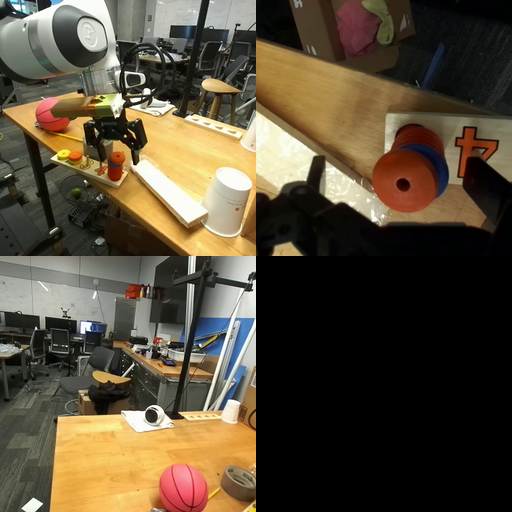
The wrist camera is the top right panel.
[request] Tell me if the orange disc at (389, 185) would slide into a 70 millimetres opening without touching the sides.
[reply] yes
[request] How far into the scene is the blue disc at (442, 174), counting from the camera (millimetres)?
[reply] Maybe 152 millimetres.
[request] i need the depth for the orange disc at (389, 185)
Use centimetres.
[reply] 14.6 centimetres.
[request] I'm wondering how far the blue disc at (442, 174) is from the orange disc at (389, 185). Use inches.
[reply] Somewhere around 1.3 inches.
